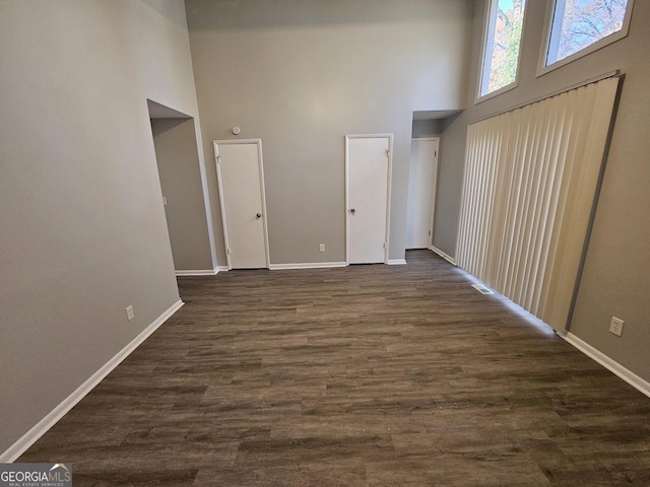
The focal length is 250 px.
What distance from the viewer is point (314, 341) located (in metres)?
2.28

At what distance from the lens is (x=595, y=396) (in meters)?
1.64

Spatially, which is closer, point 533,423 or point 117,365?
point 533,423

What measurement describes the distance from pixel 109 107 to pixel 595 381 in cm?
426

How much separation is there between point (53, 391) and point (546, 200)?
404cm

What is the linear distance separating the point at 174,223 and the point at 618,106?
191 inches

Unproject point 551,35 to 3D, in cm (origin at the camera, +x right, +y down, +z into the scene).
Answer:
(205, -188, 225)

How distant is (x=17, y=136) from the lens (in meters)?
1.41

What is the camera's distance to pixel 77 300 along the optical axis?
1745mm

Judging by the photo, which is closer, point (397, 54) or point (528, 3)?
point (528, 3)

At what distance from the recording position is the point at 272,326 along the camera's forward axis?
8.34 feet

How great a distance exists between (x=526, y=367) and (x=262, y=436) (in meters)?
1.96

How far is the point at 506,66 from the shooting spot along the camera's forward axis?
2.87 meters

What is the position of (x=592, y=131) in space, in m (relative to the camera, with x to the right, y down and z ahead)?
(2.01, -0.84, 1.87)

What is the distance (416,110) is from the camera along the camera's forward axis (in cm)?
367

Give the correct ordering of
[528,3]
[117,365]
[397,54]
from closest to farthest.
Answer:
[117,365] → [528,3] → [397,54]

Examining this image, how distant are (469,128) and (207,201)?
3962 millimetres

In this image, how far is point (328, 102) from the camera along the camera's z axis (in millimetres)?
3629

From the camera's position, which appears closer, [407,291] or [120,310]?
[120,310]

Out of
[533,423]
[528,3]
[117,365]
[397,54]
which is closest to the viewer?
[533,423]

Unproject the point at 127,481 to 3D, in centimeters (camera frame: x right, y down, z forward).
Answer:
(-97, 117, 123)

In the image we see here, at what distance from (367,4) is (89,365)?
4.90m

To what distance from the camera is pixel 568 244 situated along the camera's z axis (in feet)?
6.87
